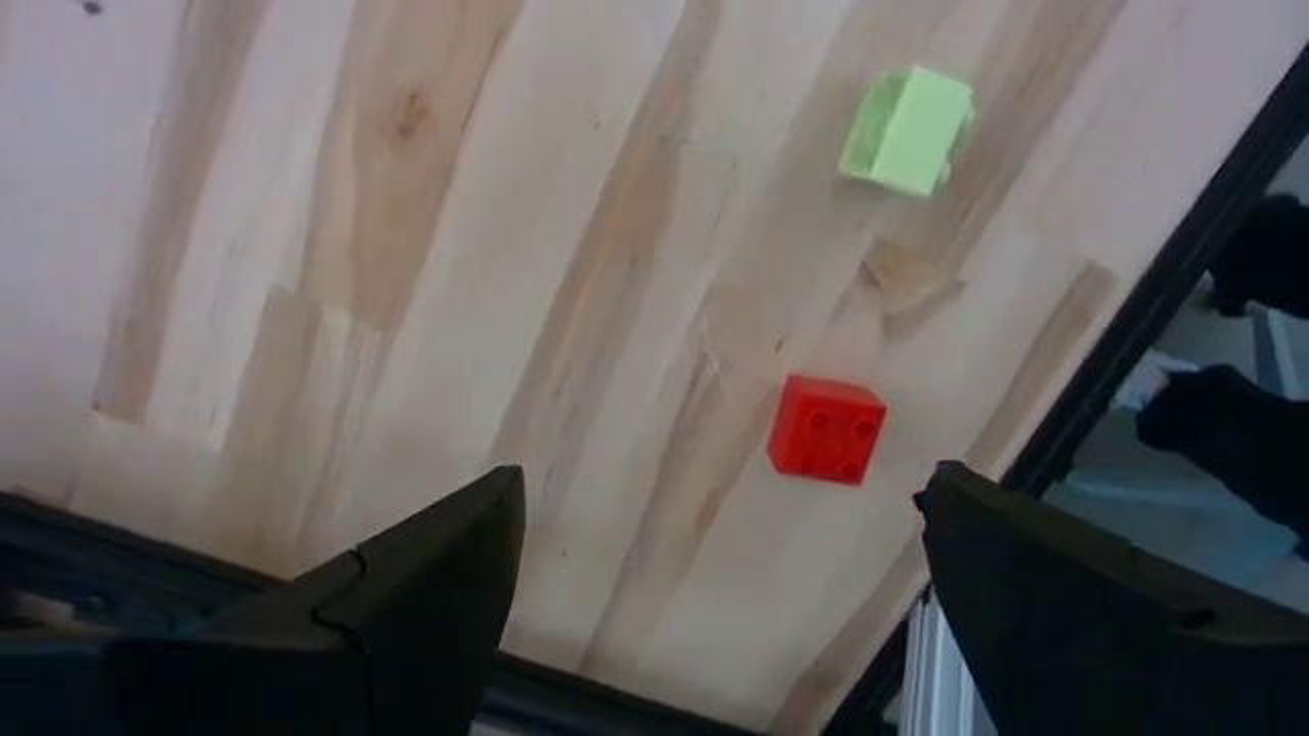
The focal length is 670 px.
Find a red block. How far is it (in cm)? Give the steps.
Location: (829, 428)
Edge pixels: (773, 418), (874, 443)
Size in the image = √((874 − 773)² + (443 − 418)²) = 104 px
Actual size ≈ 3.6 cm
Distance = focal length × actual size ÷ size in the image = 670 × 3.6 ÷ 104 = 23.2 cm
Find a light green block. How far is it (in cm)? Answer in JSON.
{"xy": [905, 127], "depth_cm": 18.5}
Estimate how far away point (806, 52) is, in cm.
20.5
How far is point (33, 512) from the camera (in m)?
0.232
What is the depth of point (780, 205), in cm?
21.9
